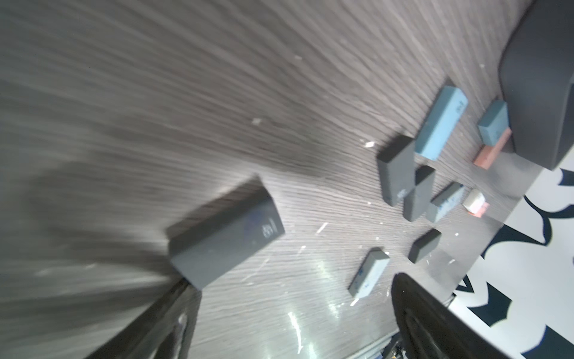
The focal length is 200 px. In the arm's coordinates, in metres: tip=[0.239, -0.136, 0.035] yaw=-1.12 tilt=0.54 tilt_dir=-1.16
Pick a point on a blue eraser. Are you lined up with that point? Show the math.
Blue eraser: at (449, 107)
Going straight down, the gripper lands at: (270, 251)
Offset right in the picture ≈ 0.124 m
Offset up in the picture ≈ 0.062 m
Picture right, in the arm's axes = (cos(yaw), sin(yaw)) = (cos(-1.12), sin(-1.12)) = (0.436, -0.900)
Picture up, in the arm's axes = (-sin(yaw), cos(yaw)) = (0.900, 0.436)
Move = offset right · picture right + offset up · picture up = 0.124 · (0.436, -0.900) + 0.062 · (0.900, 0.436) = (0.110, -0.085) m
Target = tip + move = (0.239, -0.136) + (0.110, -0.085) = (0.349, -0.221) m
Length of the move = √(0.110² + (-0.085)²) = 0.139 m
Lined up (within 0.02 m)? 0.139 ≥ 0.02, so no
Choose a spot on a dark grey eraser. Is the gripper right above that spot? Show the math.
Dark grey eraser: at (395, 159)
Going straight down, the gripper lands at: (270, 251)
Offset right in the picture ≈ 0.079 m
Offset up in the picture ≈ 0.039 m
Picture right, in the arm's axes = (cos(yaw), sin(yaw)) = (cos(-1.12), sin(-1.12)) = (0.436, -0.900)
Picture up, in the arm's axes = (-sin(yaw), cos(yaw)) = (0.900, 0.436)
Move = offset right · picture right + offset up · picture up = 0.079 · (0.436, -0.900) + 0.039 · (0.900, 0.436) = (0.070, -0.054) m
Target = tip + move = (0.239, -0.136) + (0.070, -0.054) = (0.309, -0.190) m
Length of the move = √(0.070² + (-0.054)²) = 0.088 m
Lined up (within 0.02 m)? 0.088 ≥ 0.02, so no
